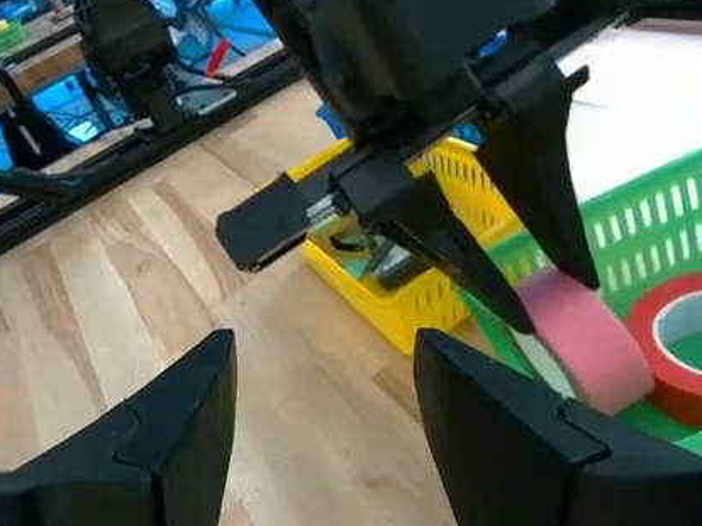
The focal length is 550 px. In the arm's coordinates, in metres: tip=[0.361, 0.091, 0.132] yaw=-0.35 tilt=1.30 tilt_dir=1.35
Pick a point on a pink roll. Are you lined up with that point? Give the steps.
Pink roll: pixel (584, 352)
Spot straight below the gripper: below the picture
Error right in the picture ≈ 0.064 m
Error up in the picture ≈ 0.065 m
Picture right, in the arm's axes = (cos(yaw), sin(yaw)) = (cos(-0.35), sin(-0.35)) = (0.939, -0.343)
Picture up, in the arm's axes = (-sin(yaw), cos(yaw)) = (0.343, 0.939)
Move = error right × picture right + error up × picture up = 0.064 × (0.939, -0.343) + 0.065 × (0.343, 0.939) = (0.082, 0.039) m
New position = tip + move = (0.361, 0.091) + (0.082, 0.039) = (0.443, 0.130) m
Length of the move = √(0.082² + 0.039²) = 0.091 m
Lined up (within 0.02 m)? 0.091 ≥ 0.02, so no
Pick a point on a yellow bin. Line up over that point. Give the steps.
Yellow bin: pixel (426, 304)
Spot straight below the gripper: below the picture
Error right in the picture ≈ 0.014 m
Error up in the picture ≈ 0.123 m
Picture right, in the arm's axes = (cos(yaw), sin(yaw)) = (cos(-0.35), sin(-0.35)) = (0.939, -0.343)
Picture up, in the arm's axes = (-sin(yaw), cos(yaw)) = (0.343, 0.939)
Move = error right × picture right + error up × picture up = 0.014 × (0.939, -0.343) + 0.123 × (0.343, 0.939) = (0.055, 0.111) m
New position = tip + move = (0.361, 0.091) + (0.055, 0.111) = (0.416, 0.202) m
Length of the move = √(0.055² + 0.111²) = 0.124 m
Lined up already (within 0.02 m)? 0.124 ≥ 0.02, so no
